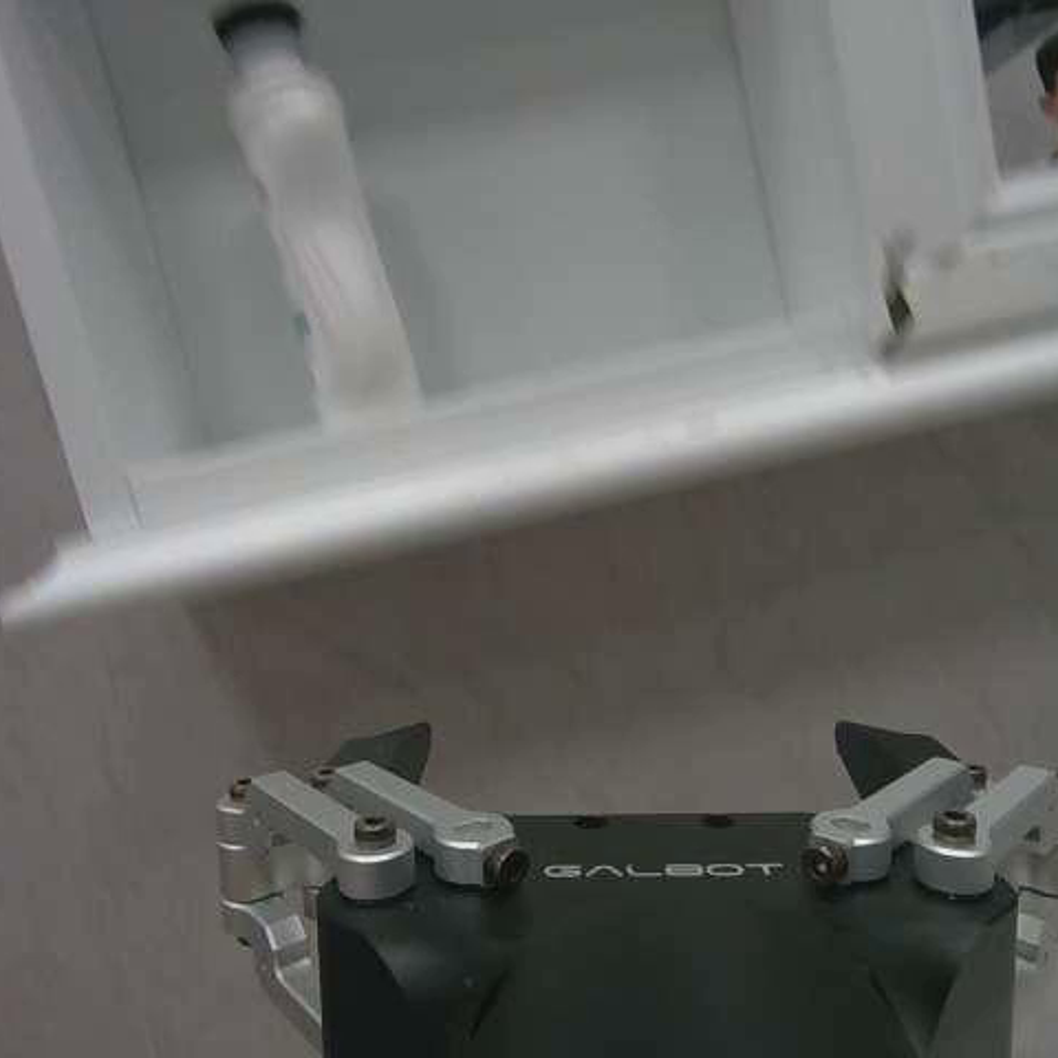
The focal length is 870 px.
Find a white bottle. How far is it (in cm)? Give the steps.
Position in the image: (285, 109)
Endpoints: (269, 224), (362, 195)
Size in the image = √((362 - 269)² + (224 - 195)²) = 97 px
True size ≈ 3.5 cm
Distance from the camera = focal length × true size / size in the image = 870 × 3.5 / 97 = 31.4 cm
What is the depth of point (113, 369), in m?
0.302
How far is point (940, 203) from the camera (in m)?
0.287
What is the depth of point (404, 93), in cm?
37.8
